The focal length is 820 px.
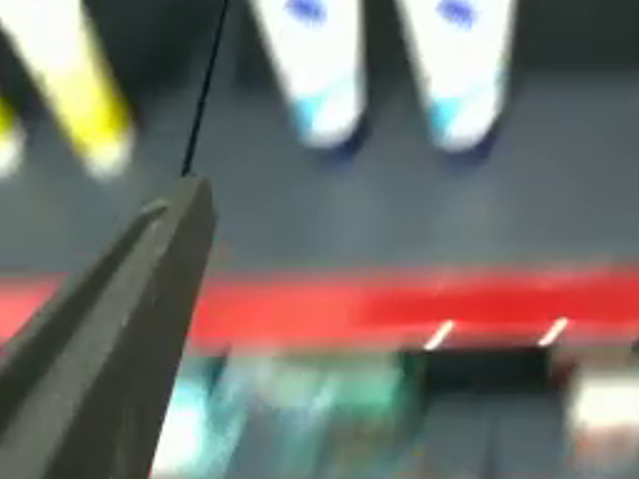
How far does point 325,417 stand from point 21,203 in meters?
0.288

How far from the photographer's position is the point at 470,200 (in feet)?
1.456

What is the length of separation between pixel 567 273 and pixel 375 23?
0.228m

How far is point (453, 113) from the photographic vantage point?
434 mm

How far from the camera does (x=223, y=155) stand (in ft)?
1.616

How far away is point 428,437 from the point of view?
0.771m

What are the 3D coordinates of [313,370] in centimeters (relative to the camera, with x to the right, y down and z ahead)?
(-0.1, 10.0, 63.5)

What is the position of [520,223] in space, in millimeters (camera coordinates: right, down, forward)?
(109, -9, 429)

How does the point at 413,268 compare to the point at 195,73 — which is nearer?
the point at 413,268

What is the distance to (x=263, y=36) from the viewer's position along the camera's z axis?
0.551 metres

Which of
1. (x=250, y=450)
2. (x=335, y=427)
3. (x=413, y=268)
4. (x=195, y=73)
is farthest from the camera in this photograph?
(x=250, y=450)

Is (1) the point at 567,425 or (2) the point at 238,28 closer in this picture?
(2) the point at 238,28

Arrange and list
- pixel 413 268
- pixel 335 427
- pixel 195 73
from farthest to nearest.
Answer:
pixel 335 427 → pixel 195 73 → pixel 413 268

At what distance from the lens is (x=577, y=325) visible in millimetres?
423

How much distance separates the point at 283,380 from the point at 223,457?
6.89 inches

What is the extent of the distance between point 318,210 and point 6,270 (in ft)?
0.548

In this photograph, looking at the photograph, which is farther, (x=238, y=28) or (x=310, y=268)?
(x=238, y=28)

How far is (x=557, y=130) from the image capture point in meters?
0.461

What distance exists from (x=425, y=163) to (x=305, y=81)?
83mm

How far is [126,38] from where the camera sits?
0.568 metres

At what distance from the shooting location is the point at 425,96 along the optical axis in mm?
495

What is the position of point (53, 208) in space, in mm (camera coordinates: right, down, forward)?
(-144, -18, 490)

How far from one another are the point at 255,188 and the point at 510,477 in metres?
0.414
